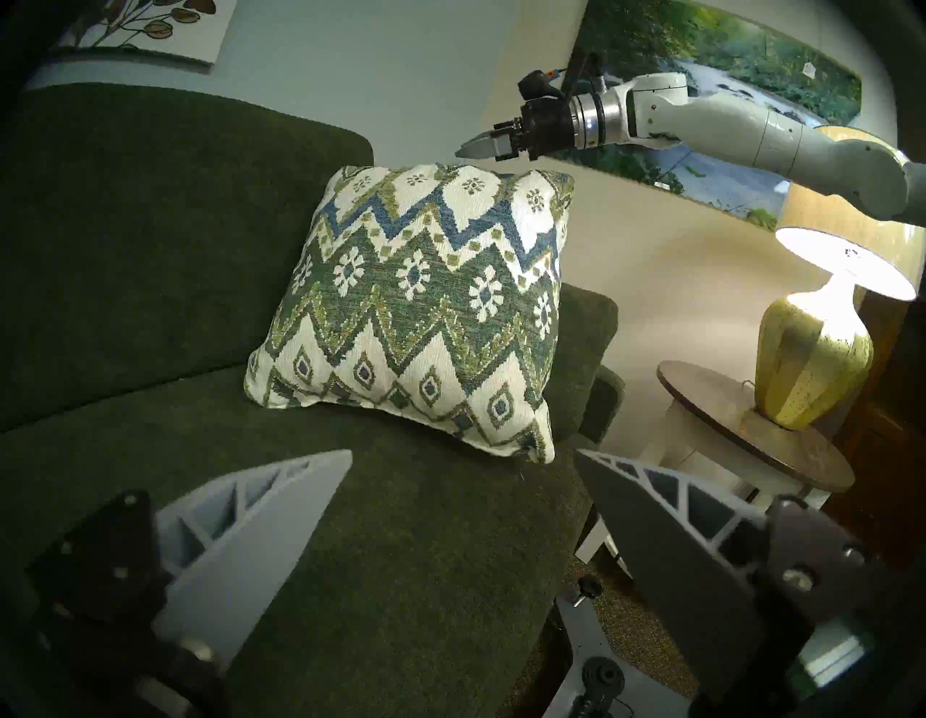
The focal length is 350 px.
The throw pillow measures 363 mm across.
In terms of distance to the camera, between the round side table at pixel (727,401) and the throw pillow the larger belongs to the round side table.
